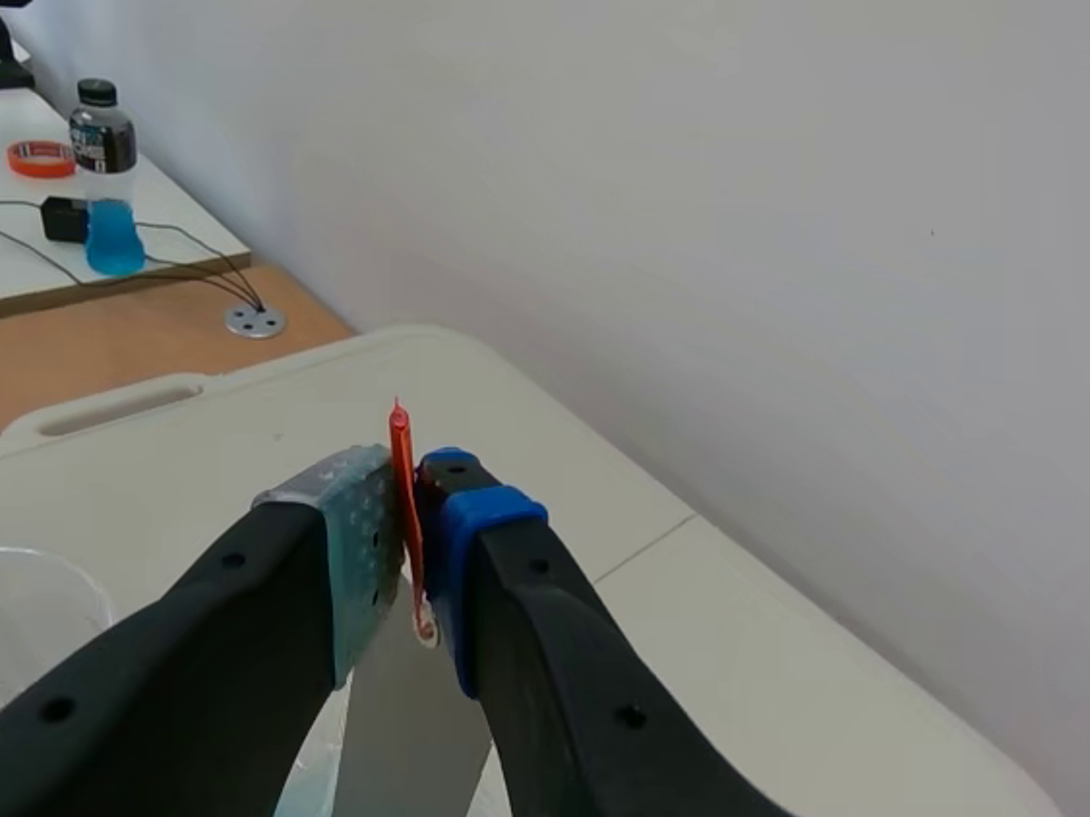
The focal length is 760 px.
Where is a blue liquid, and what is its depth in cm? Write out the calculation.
Position in the image: (115, 250)
Edge pixels: (115, 202), (115, 275)
Apparent size = 275 − 202 = 73 px
Real size ≈ 8.9 cm
Depth = focal length × real size / apparent size = 760 × 8.9 / 73 = 92.7 cm
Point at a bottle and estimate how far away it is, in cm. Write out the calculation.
Position in the image: (103, 130)
Edge pixels: (95, 80), (120, 276)
Apparent size = √((120 − 95)² + (276 − 80)²) = 198 px
Real size ≈ 22.7 cm
Depth = focal length × real size / apparent size = 760 × 22.7 / 198 = 87.1 cm
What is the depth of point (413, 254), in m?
0.837
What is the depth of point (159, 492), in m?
0.433
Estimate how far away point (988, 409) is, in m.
0.482
